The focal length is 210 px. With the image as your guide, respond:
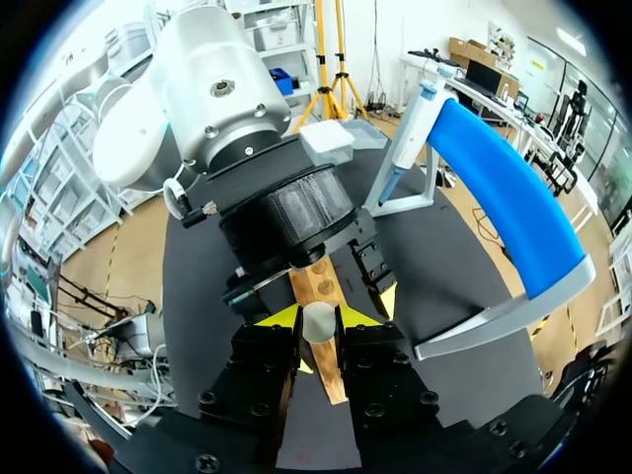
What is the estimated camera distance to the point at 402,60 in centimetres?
156.3

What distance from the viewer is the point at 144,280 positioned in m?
1.217

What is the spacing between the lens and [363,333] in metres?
0.084

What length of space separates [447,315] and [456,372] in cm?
10.7

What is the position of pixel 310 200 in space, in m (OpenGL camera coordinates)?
(-0.003, 0.011, -0.079)

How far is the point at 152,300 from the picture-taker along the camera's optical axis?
112.7cm

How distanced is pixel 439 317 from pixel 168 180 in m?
0.415

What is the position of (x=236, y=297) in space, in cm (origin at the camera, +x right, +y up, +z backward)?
(-6.2, -5.0, -14.1)

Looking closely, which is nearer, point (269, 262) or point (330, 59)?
point (269, 262)

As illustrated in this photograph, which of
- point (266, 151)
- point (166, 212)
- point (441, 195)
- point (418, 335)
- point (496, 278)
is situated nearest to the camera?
point (266, 151)

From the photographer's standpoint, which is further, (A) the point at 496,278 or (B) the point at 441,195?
(B) the point at 441,195

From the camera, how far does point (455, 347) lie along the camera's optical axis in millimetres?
182

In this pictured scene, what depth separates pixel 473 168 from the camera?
163mm

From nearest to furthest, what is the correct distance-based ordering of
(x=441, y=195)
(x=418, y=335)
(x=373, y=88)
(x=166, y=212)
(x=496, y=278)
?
(x=418, y=335) → (x=496, y=278) → (x=441, y=195) → (x=166, y=212) → (x=373, y=88)

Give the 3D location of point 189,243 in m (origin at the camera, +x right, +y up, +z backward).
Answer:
(-0.305, -0.031, -0.419)

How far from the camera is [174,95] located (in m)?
0.106

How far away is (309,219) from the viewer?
7.8 centimetres

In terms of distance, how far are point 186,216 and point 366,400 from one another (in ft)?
0.514

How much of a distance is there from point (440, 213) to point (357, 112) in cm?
222.3

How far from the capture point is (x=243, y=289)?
0.143 m

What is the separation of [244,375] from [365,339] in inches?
2.06

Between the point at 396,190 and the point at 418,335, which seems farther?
the point at 396,190

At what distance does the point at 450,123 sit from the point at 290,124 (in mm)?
1832
